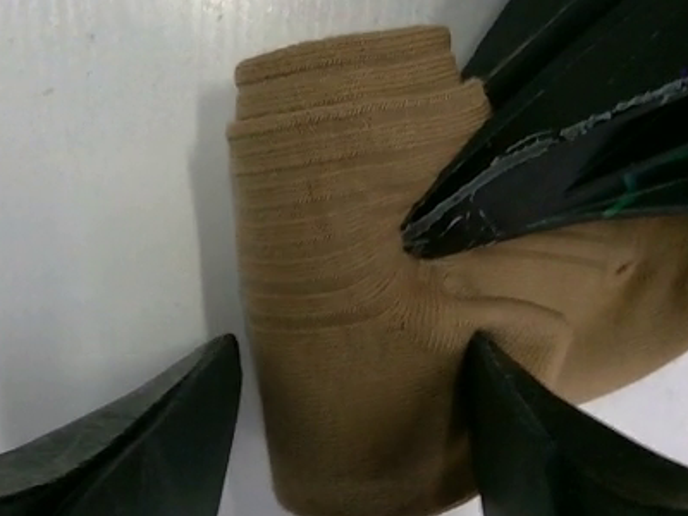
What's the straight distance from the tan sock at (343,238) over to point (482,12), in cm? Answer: 7.1
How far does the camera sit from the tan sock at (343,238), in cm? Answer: 12.5
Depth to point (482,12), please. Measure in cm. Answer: 15.8
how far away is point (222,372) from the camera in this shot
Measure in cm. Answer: 13.6
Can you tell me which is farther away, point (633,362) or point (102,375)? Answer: point (633,362)
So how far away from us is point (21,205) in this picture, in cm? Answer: 13.2
